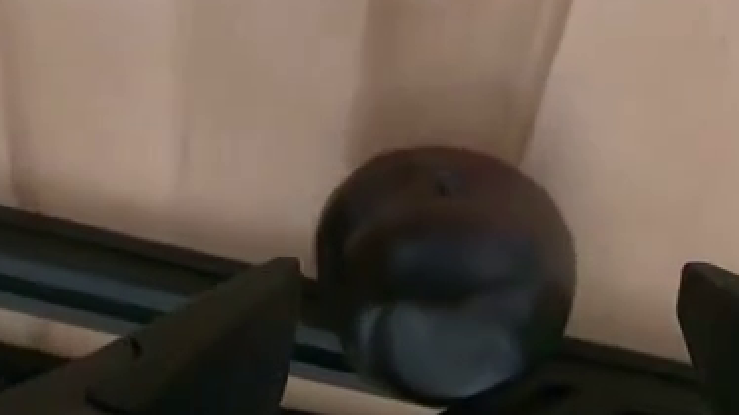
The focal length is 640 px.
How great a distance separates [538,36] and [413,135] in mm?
38

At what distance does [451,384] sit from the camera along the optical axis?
13.2 centimetres

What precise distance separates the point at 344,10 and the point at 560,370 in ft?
0.350

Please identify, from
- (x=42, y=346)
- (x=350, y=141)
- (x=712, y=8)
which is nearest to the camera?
(x=712, y=8)

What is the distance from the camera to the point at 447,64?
145 millimetres

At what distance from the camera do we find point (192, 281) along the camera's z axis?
0.582ft

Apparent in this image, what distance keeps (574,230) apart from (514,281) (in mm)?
41

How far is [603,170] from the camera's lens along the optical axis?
0.151 metres

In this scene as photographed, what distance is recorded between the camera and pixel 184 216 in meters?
0.179

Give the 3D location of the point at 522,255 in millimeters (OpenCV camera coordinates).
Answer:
(31, 10, 128)

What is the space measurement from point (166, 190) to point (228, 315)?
10.0 cm

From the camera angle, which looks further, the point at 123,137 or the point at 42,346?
the point at 42,346

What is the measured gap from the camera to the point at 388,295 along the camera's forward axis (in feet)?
0.419

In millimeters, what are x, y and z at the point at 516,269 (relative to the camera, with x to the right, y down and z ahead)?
(30, 12, 128)

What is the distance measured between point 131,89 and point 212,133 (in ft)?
0.072

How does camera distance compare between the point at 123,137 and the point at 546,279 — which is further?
the point at 123,137

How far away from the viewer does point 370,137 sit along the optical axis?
158 mm

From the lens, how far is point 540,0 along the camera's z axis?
0.135 m

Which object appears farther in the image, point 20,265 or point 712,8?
point 20,265

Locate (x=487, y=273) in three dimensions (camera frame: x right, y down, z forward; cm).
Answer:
(2.3, 1.3, 12.6)

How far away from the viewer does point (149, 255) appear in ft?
0.598

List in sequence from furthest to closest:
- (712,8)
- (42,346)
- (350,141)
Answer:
(42,346), (350,141), (712,8)
